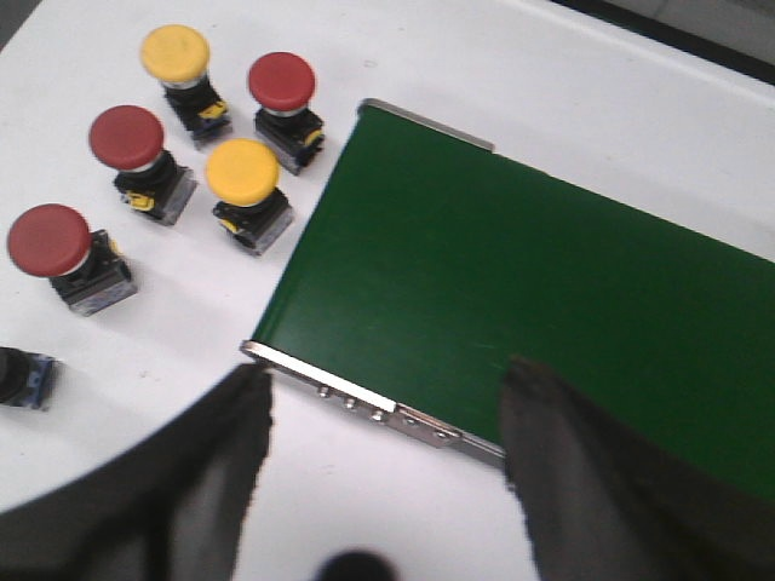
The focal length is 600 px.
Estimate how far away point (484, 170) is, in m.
0.33
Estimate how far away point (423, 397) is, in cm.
28.5
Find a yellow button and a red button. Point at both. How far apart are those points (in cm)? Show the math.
Yellow button: pixel (244, 168), depth ≈ 31.3 cm
Red button: pixel (125, 136), depth ≈ 31.4 cm
Gap in the image plane ≈ 6.4 cm
Depth gap = 31.4 − 31.3 = 0.1 cm
Distance = √(gap in the image plane² + depth gap²) = √(6.4² + 0.1²) = 6.4 cm
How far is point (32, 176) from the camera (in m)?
0.38
